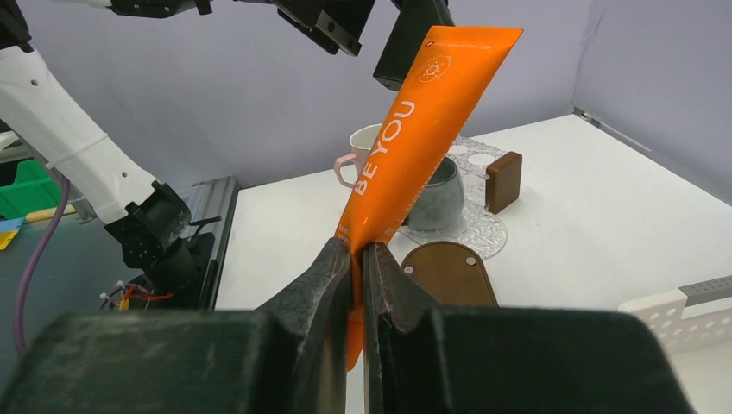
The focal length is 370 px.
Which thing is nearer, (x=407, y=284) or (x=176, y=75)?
(x=407, y=284)

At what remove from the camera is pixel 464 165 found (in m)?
0.558

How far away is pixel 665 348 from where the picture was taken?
339mm

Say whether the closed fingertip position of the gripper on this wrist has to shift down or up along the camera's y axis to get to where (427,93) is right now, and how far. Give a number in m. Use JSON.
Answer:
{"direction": "up", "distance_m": 0.059}

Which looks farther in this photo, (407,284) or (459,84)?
(459,84)

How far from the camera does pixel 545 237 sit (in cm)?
49.9

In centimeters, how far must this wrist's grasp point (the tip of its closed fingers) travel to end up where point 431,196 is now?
35.4

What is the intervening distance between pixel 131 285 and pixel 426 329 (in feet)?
1.976

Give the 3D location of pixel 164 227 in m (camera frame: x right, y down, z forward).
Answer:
(-0.247, 0.027, 0.462)

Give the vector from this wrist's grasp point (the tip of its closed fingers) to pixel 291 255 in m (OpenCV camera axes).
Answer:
(-0.105, 0.058, 0.411)

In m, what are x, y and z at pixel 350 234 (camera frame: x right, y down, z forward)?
(-0.004, 0.011, 0.138)

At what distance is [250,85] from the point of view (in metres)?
0.685

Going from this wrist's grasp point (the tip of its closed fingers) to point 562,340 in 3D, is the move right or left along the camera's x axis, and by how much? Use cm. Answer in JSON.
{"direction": "right", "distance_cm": 2.0}

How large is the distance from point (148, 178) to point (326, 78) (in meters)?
0.370

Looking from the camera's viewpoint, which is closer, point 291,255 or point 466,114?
point 466,114

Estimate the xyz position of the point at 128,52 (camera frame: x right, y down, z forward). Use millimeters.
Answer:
(-398, -259, 624)

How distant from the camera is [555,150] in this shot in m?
0.665

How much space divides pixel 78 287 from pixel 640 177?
2.936 feet

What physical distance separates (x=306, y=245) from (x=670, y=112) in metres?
0.607

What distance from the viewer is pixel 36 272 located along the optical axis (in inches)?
25.18

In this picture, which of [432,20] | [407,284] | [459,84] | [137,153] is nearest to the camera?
[407,284]

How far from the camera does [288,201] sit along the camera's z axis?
2.232 feet

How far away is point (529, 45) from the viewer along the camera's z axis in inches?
28.24

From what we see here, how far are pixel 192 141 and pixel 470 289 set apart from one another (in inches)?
23.38

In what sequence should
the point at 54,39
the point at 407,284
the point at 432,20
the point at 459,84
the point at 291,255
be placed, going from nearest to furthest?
the point at 407,284, the point at 459,84, the point at 432,20, the point at 291,255, the point at 54,39

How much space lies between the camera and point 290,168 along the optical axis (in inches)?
31.30

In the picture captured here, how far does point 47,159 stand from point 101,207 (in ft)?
0.236
